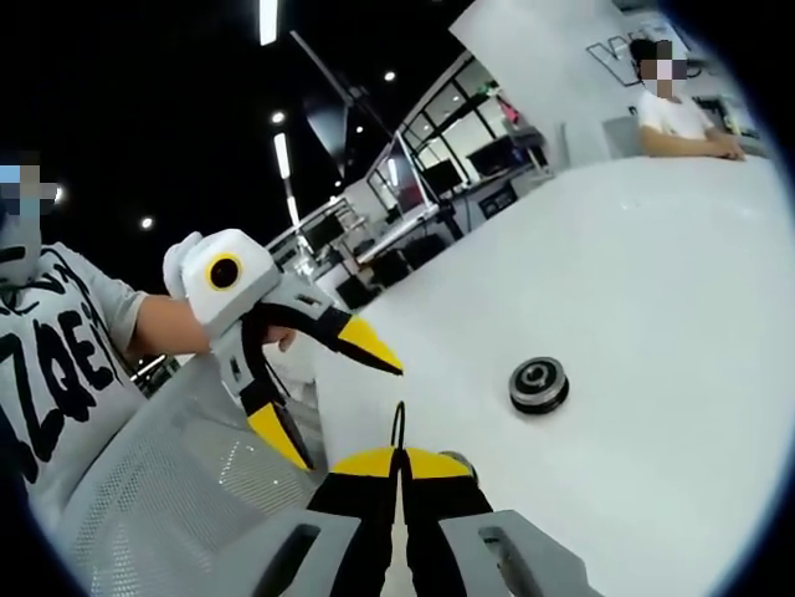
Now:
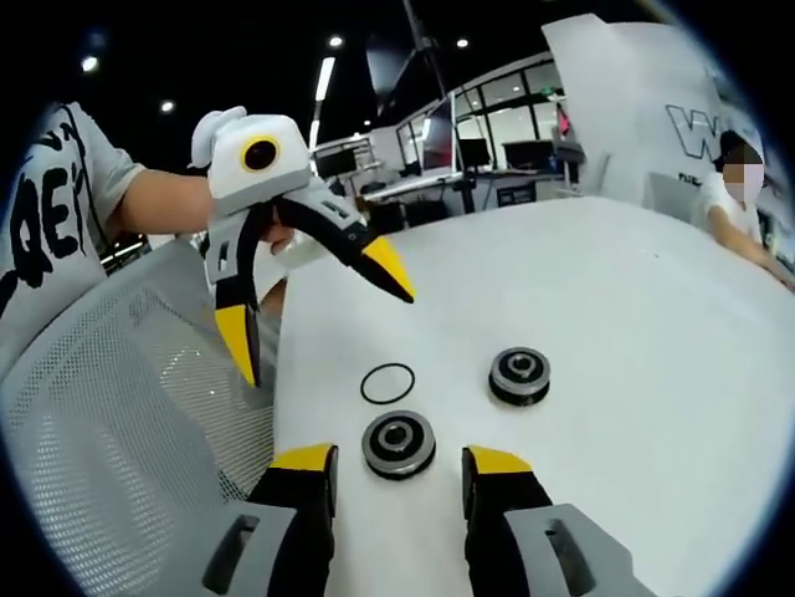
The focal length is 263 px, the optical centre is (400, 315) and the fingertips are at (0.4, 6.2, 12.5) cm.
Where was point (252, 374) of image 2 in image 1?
[302, 460]
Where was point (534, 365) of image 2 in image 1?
[547, 371]
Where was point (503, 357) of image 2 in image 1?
[518, 374]
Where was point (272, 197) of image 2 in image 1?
[253, 304]
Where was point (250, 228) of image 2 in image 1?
[248, 337]
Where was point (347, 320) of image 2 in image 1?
[368, 387]
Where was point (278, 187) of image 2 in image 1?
[253, 295]
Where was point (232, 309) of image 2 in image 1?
[262, 410]
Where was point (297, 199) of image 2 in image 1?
[274, 300]
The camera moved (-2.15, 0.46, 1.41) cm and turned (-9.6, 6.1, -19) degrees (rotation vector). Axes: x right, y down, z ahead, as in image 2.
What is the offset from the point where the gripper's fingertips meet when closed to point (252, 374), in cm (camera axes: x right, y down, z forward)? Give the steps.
Match in image 1: (302, 460)
Lens distortion: too large to triangulate
Estimated depth ≈ 13.3 cm
Right of the camera ≈ -8.6 cm
Down from the camera ≈ 3.4 cm
From the fingertips = (right, down, depth) - fingertips = (-8.6, 3.4, 13.3) - (0.4, 6.2, 12.5) = (-9.0, -2.8, 0.8) cm
Is that point where the fingertips would close? no
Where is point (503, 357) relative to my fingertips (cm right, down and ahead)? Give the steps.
Match in image 1: (518, 374)
Lens distortion: small
Without the rotation = (518, 374) rotated by (9.6, -6.1, 19) degrees = (466, 357)
Shift in x = 466 - 503 = -37 px
Pixels from centre = 466 - 400 = 66 px
Depth = (focal length × move right - pixels from centre × move ahead) / shift = (263 × (-2.15) - 66 × 1.41) / (-37) = (-565.45 - 93.06) / (-37) = -658.51 / (-37) = 17.8 cm
Right of the camera ≈ 7.4 cm
Down from the camera ≈ 3.0 cm
From the fingertips = (right, down, depth) - fingertips = (7.4, 3.0, 17.8) - (0.4, 6.2, 12.5) = (7.0, -3.2, 5.3) cm
Is that point where the fingertips would close? no
